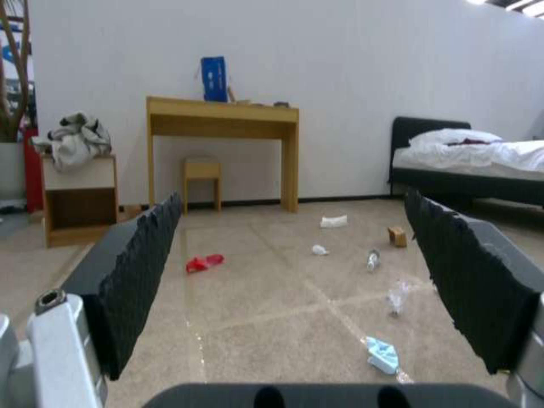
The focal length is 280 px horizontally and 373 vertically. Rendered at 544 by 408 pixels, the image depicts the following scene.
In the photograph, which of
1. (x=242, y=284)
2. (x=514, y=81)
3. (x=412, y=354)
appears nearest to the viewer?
(x=412, y=354)

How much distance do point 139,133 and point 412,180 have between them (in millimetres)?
3076

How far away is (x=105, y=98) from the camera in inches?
99.76

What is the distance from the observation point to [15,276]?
131.7 centimetres

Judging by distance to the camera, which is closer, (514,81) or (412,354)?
(412,354)

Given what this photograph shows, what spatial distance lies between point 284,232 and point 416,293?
105.4 centimetres

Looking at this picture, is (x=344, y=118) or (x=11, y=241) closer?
(x=11, y=241)

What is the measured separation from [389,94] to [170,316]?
339.7 centimetres

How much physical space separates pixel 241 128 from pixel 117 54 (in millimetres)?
1242

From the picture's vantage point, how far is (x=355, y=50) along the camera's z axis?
3.310m

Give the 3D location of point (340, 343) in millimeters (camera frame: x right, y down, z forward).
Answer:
(223, 347, 919)

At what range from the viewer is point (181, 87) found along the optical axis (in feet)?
8.943

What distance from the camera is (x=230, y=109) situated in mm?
2463

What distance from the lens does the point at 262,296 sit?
47.44 inches

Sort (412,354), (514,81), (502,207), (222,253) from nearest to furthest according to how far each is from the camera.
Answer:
(412,354) → (222,253) → (502,207) → (514,81)

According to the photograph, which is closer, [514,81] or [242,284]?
[242,284]

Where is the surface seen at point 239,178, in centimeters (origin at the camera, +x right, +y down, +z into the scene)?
(-36.6, -21.7, 302.2)

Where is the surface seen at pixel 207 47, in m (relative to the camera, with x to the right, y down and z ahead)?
(-0.662, -1.187, 2.766)

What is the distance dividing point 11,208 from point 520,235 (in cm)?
430.9

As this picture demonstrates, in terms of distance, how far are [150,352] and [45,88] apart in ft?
8.143

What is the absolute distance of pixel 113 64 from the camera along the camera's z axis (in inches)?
99.34

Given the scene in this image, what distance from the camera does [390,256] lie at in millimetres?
1675

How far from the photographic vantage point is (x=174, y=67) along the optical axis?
105.74 inches
